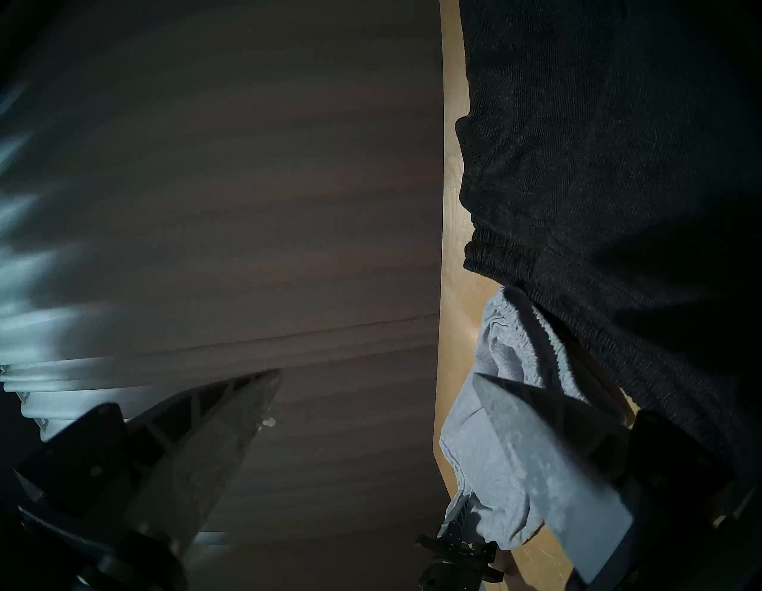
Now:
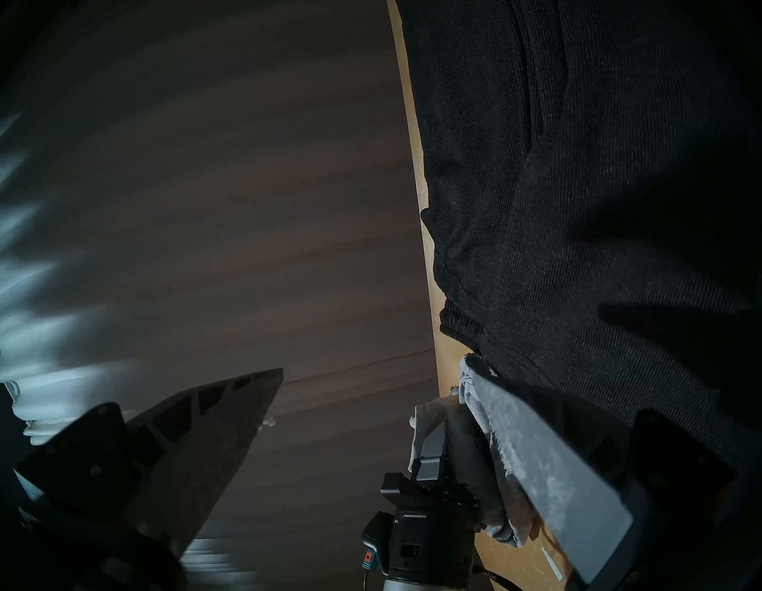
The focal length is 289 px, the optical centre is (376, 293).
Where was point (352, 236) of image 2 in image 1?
[354, 185]
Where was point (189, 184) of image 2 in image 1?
[182, 112]
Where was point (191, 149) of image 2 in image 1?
[189, 74]
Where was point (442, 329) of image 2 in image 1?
[467, 265]
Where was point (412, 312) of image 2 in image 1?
[409, 276]
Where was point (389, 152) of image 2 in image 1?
[403, 96]
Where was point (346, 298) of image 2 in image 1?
[341, 253]
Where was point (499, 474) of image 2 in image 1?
hidden
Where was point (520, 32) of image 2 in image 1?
out of view
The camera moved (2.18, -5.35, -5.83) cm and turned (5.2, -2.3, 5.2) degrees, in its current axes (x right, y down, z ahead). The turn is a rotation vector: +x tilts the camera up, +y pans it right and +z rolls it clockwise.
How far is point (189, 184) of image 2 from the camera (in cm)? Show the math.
Same point in image 1: (182, 112)
Lens distortion: too large to triangulate
Depth by eye ≈ 79.9 cm
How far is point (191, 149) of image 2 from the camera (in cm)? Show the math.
Same point in image 1: (189, 74)
Lens distortion: too large to triangulate
Depth by eye ≈ 76.4 cm
